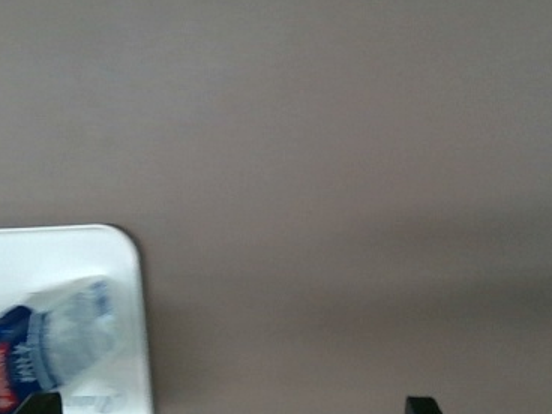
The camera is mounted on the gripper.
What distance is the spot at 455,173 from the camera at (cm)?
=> ~49.2 cm
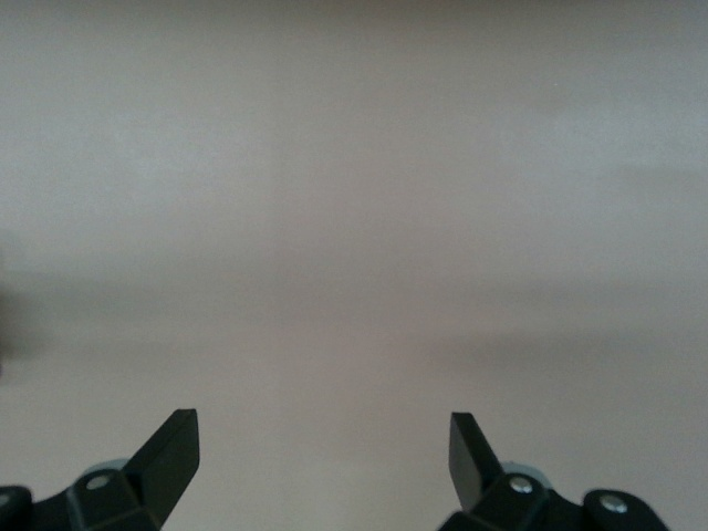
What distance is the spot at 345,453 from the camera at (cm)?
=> ~60.6 cm
